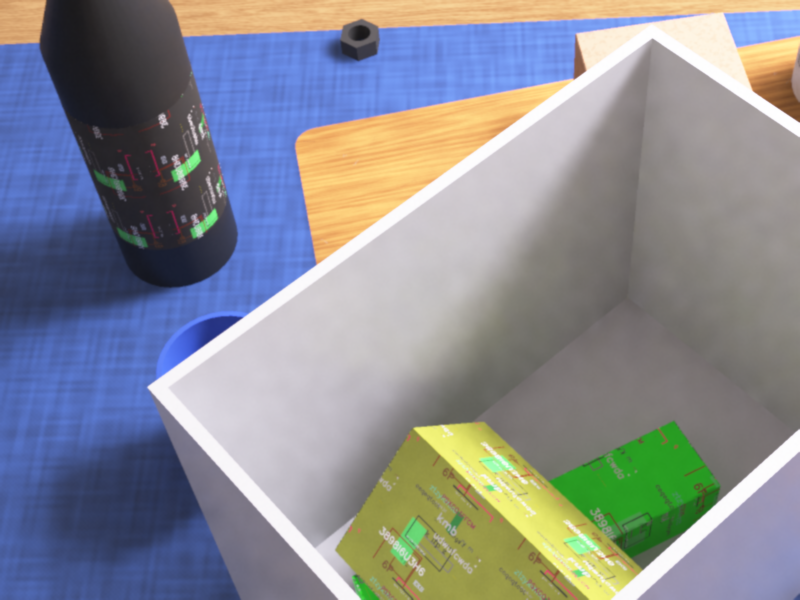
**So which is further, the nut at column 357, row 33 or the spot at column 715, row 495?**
The nut at column 357, row 33.

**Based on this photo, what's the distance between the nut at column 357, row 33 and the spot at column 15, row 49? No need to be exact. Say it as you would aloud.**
Twenty-six centimetres.

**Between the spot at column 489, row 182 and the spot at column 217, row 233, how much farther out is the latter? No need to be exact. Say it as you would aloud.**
Twenty-two centimetres.

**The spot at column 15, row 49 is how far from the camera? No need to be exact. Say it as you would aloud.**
One hundred one centimetres.

